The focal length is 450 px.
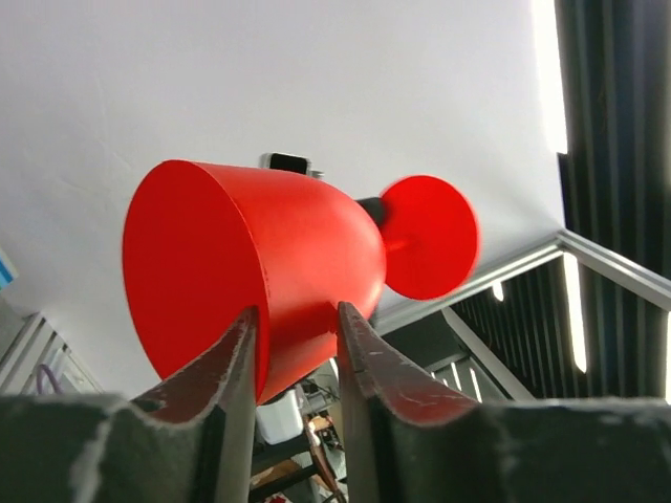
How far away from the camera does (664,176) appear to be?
1999 millimetres

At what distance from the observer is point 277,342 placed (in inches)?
5.37

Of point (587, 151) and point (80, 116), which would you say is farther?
point (587, 151)

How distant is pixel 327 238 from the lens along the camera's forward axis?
0.528ft

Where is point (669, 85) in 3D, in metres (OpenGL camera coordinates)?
(1.294, 0.646, -1.821)

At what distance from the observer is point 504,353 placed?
4310 mm

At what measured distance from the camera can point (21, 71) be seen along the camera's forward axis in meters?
0.57

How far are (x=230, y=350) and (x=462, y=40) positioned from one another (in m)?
0.74

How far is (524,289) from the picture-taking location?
143.86 inches

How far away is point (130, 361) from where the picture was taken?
783mm

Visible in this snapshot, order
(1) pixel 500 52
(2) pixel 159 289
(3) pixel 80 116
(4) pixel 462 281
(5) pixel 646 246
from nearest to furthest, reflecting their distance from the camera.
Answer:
(2) pixel 159 289 < (4) pixel 462 281 < (3) pixel 80 116 < (1) pixel 500 52 < (5) pixel 646 246

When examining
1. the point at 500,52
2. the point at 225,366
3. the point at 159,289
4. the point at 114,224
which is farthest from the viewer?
the point at 500,52

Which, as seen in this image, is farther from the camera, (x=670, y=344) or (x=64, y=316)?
(x=670, y=344)

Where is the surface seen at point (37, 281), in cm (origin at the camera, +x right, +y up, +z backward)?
(-47.1, -4.7, -68.4)

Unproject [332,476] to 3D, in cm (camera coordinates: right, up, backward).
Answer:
(-2.3, -161.0, -322.7)

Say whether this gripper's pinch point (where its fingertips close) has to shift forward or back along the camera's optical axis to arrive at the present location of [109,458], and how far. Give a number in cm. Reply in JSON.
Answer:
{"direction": "back", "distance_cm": 11.5}

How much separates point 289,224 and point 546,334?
381.5 cm

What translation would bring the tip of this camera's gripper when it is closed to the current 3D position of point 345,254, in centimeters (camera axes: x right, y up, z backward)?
(1.4, 1.8, -1.8)

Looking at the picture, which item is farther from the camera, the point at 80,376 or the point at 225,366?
the point at 80,376

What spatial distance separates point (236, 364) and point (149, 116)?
2.082ft

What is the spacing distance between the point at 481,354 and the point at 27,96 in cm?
445.8

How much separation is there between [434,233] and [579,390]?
11.932ft

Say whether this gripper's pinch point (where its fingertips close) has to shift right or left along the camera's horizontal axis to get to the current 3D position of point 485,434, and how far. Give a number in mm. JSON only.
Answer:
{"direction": "right", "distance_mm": 22}

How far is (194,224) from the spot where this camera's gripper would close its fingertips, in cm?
4.7

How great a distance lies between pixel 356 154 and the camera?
740 mm

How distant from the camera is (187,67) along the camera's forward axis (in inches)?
24.48
